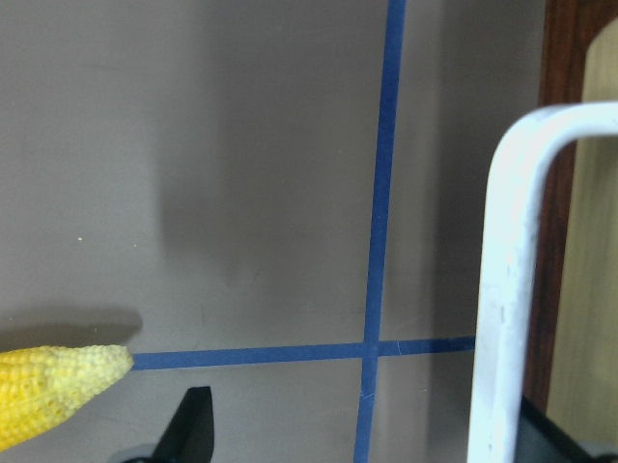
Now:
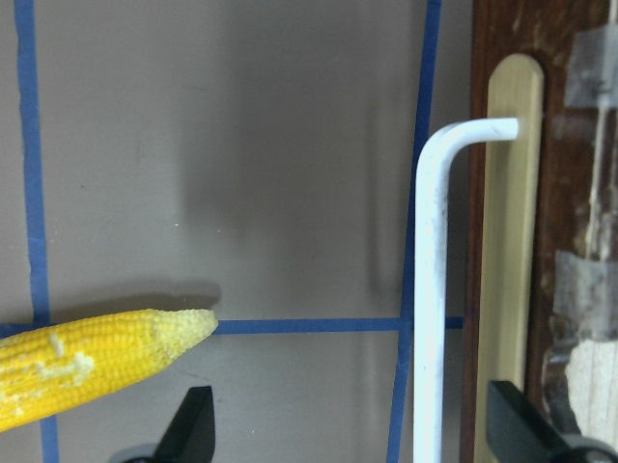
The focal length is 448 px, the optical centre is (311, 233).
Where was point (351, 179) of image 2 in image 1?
[302, 180]
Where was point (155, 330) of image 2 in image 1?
[47, 376]
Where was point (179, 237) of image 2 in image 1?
[84, 254]
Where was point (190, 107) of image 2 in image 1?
[90, 90]
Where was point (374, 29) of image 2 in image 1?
out of view
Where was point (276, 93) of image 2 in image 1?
[202, 71]
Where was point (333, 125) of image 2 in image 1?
[277, 113]
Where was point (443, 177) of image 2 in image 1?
moved
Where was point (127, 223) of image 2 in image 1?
[16, 238]
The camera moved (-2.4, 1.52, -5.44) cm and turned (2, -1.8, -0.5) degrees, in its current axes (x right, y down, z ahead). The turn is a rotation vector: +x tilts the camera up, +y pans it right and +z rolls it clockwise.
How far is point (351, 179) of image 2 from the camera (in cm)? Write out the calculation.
In image 1: (302, 180)
Lens distortion: small
Corrected for the turn = (302, 180) rotated by (-2, 1.8, 0.5) degrees = (316, 196)
Parallax in x = 316 - 351 = -35 px
Pixels from centre = 316 - 311 = 5 px
Depth = (focal length * move right - pixels from centre * move ahead) / parallax = (448 * (-2.4) - 5 * (-5.44)) / (-35) = (-1075.2 - (-27.2)) / (-35) = -1048 / (-35) = 29.9 cm
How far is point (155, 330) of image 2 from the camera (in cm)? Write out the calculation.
In image 1: (47, 376)
Lens distortion: small
Corrected for the turn = (47, 376) rotated by (-2, 1.8, 0.5) degrees = (61, 388)
Parallax in x = 61 - 155 = -94 px
Pixels from centre = 61 - 311 = -250 px
Depth = (focal length * move right - pixels from centre * move ahead) / parallax = (448 * (-2.4) - (-250) * (-5.44)) / (-94) = (-1075.2 - 1360) / (-94) = -2435.2 / (-94) = 25.9 cm
